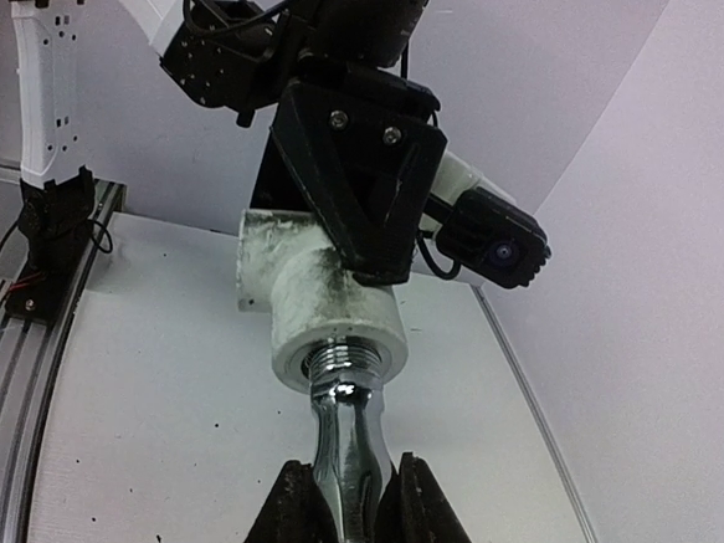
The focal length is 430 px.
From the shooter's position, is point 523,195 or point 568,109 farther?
point 523,195

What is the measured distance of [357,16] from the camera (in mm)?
197

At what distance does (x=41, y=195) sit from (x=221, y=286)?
0.293 metres

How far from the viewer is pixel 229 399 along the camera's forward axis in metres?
0.470

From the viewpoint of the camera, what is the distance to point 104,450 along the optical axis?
0.355 metres

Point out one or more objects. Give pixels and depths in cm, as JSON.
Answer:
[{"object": "white fitting", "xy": [324, 307], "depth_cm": 11.1}, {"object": "silver faucet", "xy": [349, 444], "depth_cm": 8.7}]

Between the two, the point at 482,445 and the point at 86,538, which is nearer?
the point at 86,538

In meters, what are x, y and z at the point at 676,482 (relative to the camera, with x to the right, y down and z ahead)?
(0.442, 0.298, 0.439)

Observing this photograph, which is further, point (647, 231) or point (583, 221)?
point (583, 221)

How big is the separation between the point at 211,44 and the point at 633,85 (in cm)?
73.7

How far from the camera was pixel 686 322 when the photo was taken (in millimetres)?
492

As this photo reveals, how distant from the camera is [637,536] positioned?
0.461m

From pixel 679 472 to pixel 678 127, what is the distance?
0.524m

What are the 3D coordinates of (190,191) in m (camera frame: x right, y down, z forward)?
(-0.278, -0.129, 0.649)

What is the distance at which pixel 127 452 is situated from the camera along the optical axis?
0.365 meters

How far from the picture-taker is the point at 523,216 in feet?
0.650

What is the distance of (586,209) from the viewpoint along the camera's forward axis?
70.2 centimetres

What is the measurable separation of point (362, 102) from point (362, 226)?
0.060m
